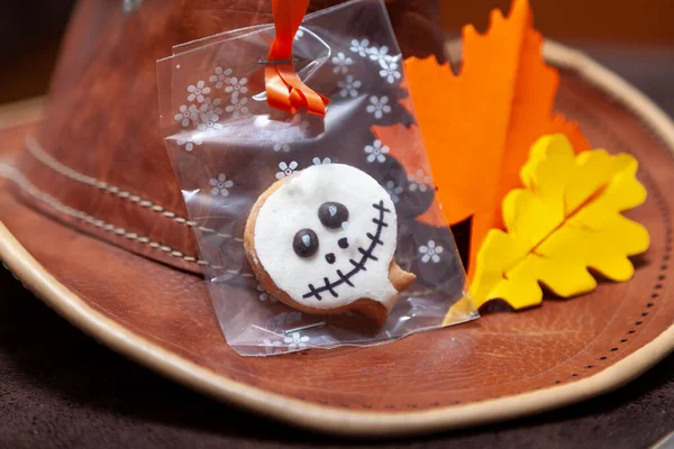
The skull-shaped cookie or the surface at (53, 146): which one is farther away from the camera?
The surface at (53, 146)

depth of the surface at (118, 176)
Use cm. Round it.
About 43 centimeters

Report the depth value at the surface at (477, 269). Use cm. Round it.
About 42 centimeters

